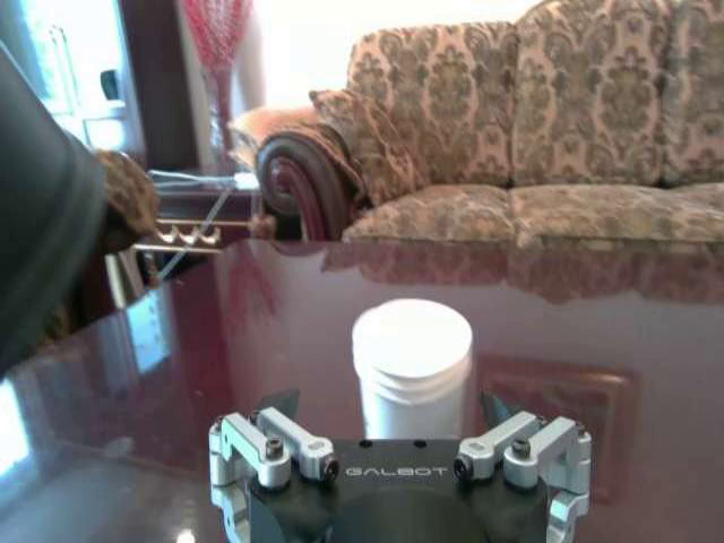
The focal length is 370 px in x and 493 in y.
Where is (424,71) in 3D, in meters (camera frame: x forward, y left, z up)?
(1.581, -0.254, 0.661)

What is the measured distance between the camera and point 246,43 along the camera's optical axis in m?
2.11

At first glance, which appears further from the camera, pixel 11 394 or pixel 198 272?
pixel 198 272

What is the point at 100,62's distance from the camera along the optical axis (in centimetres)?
199.7

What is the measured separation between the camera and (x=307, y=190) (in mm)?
1212

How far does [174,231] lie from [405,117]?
41.36 inches

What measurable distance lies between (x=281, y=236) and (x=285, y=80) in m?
1.05

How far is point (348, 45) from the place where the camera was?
1943 millimetres

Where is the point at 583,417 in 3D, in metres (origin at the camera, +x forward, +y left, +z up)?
(0.313, -0.187, -0.091)

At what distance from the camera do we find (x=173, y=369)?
414 mm

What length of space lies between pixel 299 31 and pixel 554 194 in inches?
58.40

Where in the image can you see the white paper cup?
(412, 365)

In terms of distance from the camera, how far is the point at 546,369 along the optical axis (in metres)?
0.37

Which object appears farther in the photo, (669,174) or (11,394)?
(669,174)

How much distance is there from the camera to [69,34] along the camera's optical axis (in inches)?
78.25

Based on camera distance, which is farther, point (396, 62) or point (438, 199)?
point (396, 62)

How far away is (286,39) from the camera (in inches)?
80.02

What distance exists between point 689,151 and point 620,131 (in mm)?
225
